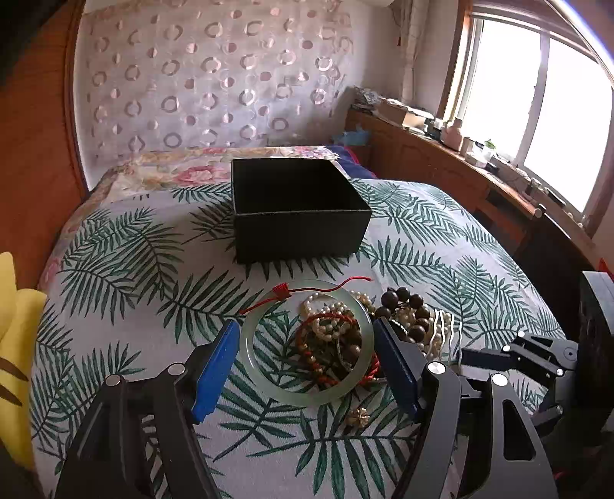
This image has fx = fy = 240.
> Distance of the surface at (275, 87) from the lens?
156.2 centimetres
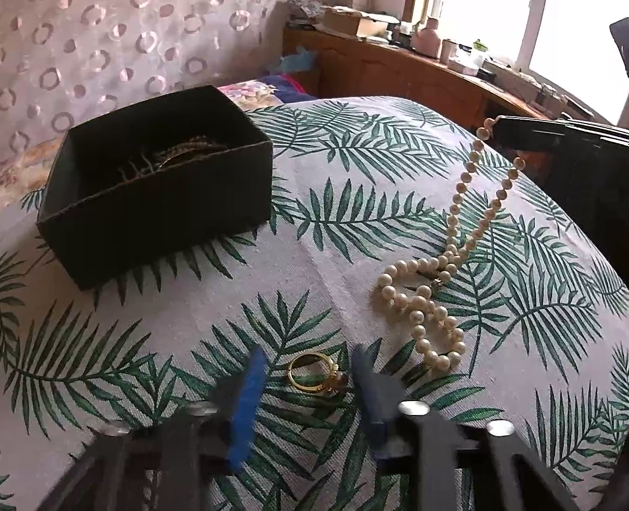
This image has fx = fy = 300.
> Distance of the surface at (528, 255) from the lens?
19.6 centimetres
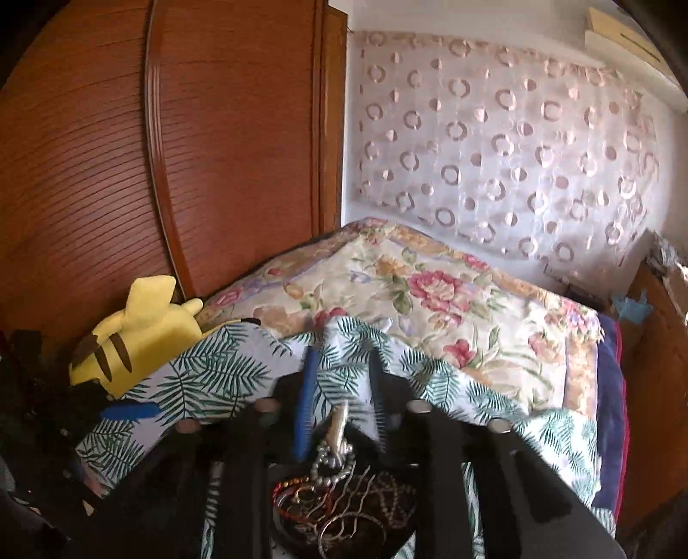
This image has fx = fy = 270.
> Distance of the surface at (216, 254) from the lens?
87.3 centimetres
